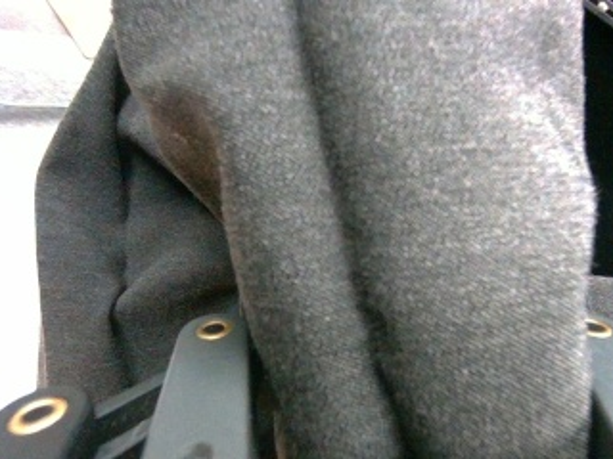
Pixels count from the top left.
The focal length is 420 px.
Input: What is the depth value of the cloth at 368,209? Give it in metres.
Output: 0.059
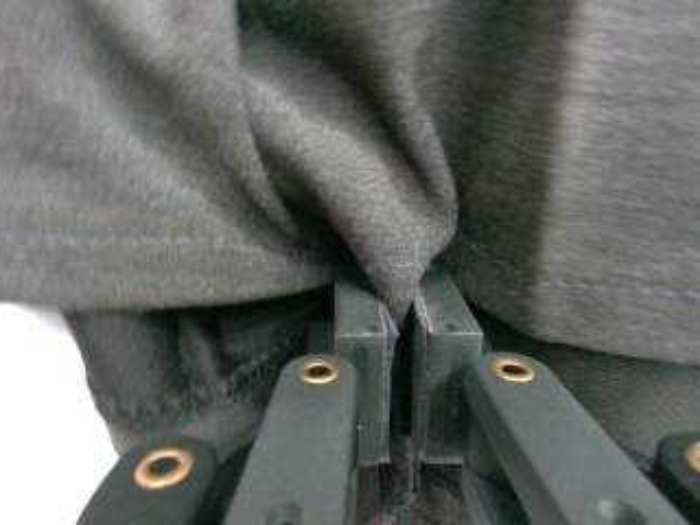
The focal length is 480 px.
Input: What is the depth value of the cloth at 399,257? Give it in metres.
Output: 0.085
